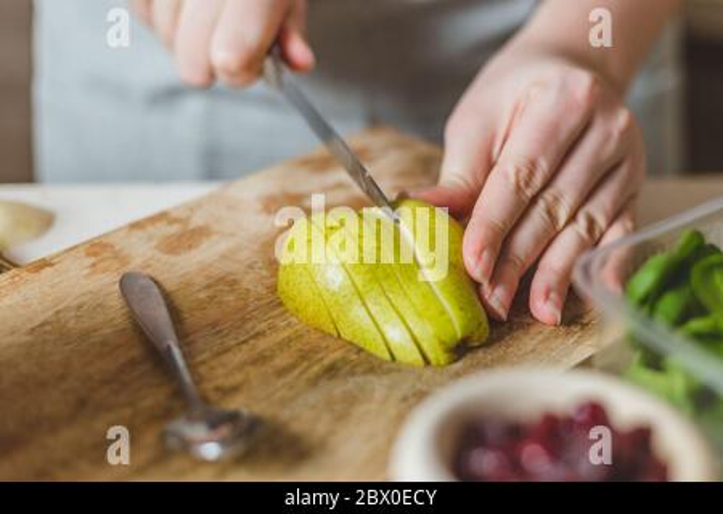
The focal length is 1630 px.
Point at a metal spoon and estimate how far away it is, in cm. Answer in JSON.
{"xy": [201, 415], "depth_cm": 64.4}
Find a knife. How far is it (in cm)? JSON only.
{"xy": [325, 130], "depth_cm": 75.9}
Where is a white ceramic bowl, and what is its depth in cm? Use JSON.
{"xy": [529, 407], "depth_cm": 59.5}
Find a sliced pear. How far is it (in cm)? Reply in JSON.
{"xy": [386, 283], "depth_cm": 70.7}
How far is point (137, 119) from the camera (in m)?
0.978
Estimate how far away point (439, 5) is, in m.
0.955
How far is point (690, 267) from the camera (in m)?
0.661
